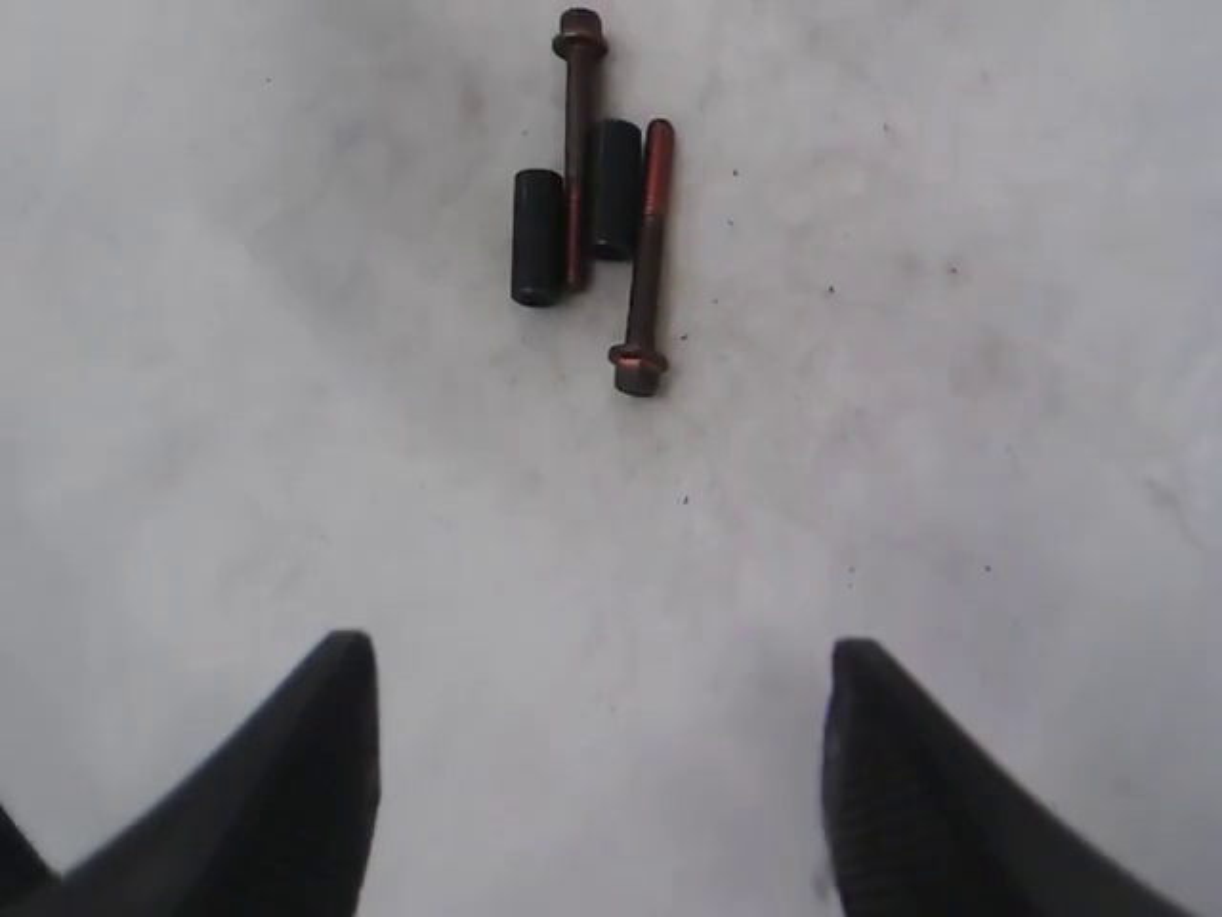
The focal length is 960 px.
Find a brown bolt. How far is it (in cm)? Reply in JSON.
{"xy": [638, 362], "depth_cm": 25.9}
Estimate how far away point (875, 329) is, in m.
0.253
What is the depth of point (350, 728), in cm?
10.6
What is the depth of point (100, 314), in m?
0.320
